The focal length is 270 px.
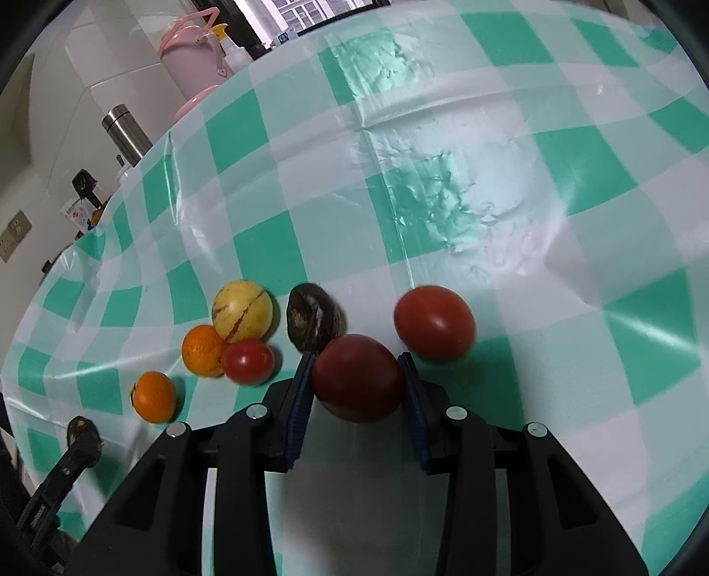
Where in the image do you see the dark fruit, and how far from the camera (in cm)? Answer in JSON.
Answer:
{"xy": [312, 317], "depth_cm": 14.3}

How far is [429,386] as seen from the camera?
0.308ft

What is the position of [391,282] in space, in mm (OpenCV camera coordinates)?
(20, -6, 158)

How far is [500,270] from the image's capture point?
0.132m

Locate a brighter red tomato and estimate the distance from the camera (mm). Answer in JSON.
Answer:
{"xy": [434, 321], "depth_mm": 110}

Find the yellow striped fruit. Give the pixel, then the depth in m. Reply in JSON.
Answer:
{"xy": [243, 310], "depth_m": 0.161}

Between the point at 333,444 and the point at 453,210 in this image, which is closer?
the point at 333,444

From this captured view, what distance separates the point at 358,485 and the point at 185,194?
9.96 inches

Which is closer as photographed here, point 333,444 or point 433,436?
point 433,436

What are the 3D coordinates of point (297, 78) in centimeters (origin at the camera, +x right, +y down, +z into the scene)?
(-4.3, -15.5, 14.9)

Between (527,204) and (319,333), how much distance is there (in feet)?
0.454

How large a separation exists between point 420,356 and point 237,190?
0.174 metres

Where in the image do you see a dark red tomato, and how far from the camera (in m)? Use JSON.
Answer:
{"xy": [356, 383], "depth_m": 0.097}

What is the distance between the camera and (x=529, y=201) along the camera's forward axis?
127mm

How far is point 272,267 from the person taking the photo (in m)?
0.189

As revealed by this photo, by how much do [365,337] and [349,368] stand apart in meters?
0.017

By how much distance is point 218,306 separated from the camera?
0.162 metres

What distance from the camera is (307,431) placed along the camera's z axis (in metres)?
0.129

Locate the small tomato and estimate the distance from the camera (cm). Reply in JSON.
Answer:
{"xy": [247, 361], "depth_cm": 14.6}

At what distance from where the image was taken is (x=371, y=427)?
0.118m

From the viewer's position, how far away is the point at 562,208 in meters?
0.117

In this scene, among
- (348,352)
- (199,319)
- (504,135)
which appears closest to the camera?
(348,352)
